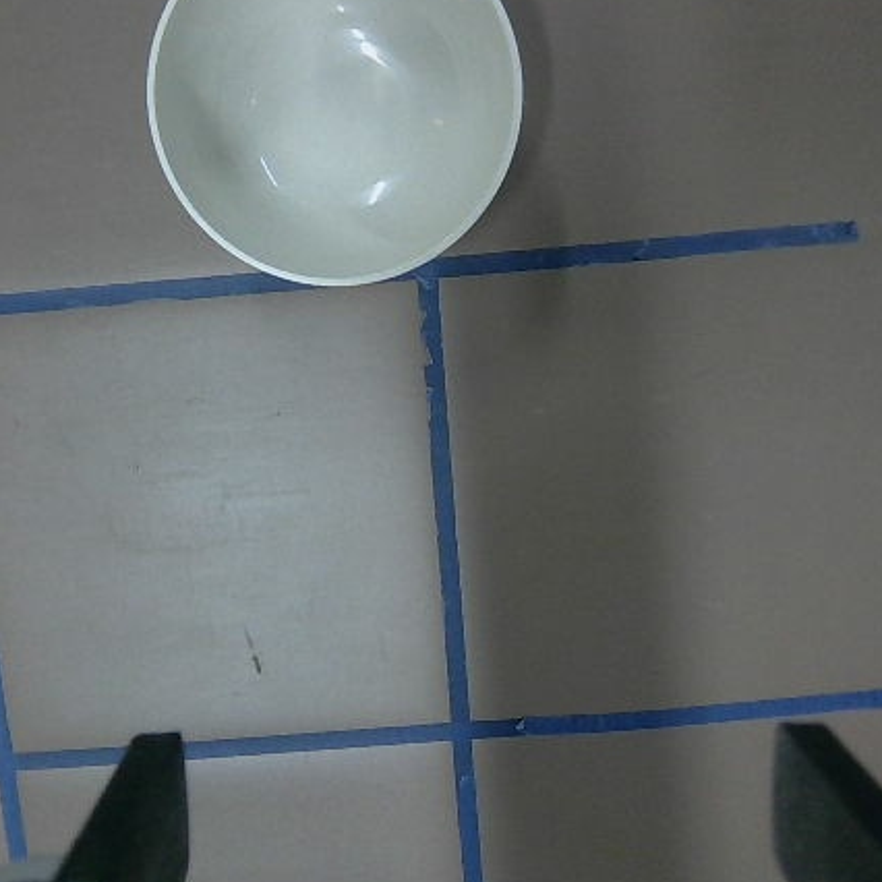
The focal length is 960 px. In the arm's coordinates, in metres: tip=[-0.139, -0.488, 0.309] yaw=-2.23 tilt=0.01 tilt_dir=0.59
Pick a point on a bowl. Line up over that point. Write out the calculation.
Bowl: pixel (336, 79)
Going straight down, the gripper lands at: (434, 448)
Error right in the picture ≈ -0.042 m
Error up in the picture ≈ 0.177 m
Picture right, in the arm's axes = (cos(yaw), sin(yaw)) = (cos(-2.23), sin(-2.23)) = (-0.612, -0.790)
Picture up, in the arm's axes = (-sin(yaw), cos(yaw)) = (0.790, -0.612)
Move = error right × picture right + error up × picture up = -0.042 × (-0.612, -0.790) + 0.177 × (0.790, -0.612) = (0.166, -0.075) m
Target = tip + move = (-0.139, -0.488) + (0.166, -0.075) = (0.027, -0.563) m
Length of the move = √(0.166² + (-0.075)²) = 0.182 m
Lined up before the move (within 0.02 m)? 0.182 ≥ 0.02, so no
